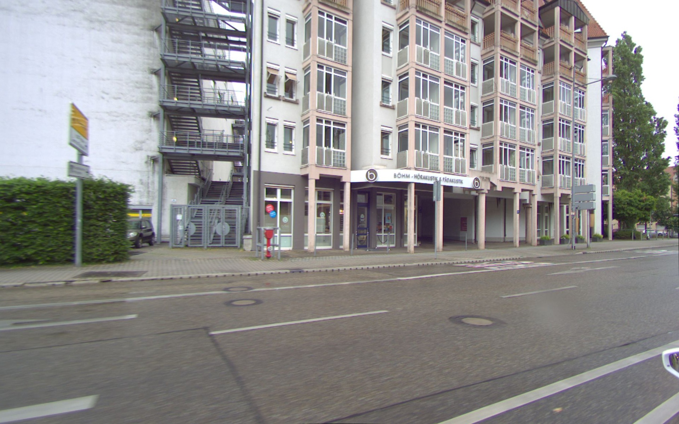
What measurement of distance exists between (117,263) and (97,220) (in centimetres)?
156

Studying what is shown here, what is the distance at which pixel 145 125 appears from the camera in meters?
23.7

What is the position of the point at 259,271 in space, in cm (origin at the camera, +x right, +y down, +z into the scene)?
(-272, 181, 1143)

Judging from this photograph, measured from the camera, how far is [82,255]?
1169 cm

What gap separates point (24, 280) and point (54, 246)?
2.82m

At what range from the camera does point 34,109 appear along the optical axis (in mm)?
22360

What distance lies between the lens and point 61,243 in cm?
1139

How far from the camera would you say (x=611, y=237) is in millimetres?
32762

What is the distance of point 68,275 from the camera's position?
9.75 metres

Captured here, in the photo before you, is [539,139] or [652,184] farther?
[652,184]

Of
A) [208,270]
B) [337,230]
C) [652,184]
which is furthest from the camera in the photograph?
[652,184]

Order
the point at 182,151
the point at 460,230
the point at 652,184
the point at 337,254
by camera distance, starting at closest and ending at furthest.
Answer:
1. the point at 337,254
2. the point at 182,151
3. the point at 460,230
4. the point at 652,184

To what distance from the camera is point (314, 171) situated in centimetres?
1804

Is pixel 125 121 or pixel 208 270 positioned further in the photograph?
pixel 125 121

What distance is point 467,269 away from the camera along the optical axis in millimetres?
12107

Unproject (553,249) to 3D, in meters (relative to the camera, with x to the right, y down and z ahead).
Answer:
(12.86, 2.08, 21.18)

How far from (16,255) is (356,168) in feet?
48.2

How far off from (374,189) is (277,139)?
6.68 m

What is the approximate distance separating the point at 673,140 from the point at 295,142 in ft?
262

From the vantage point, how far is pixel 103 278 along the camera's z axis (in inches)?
378

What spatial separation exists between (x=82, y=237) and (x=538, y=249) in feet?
74.0

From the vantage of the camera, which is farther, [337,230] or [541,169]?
[541,169]

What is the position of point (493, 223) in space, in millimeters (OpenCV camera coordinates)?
(12409, 704, 28621)
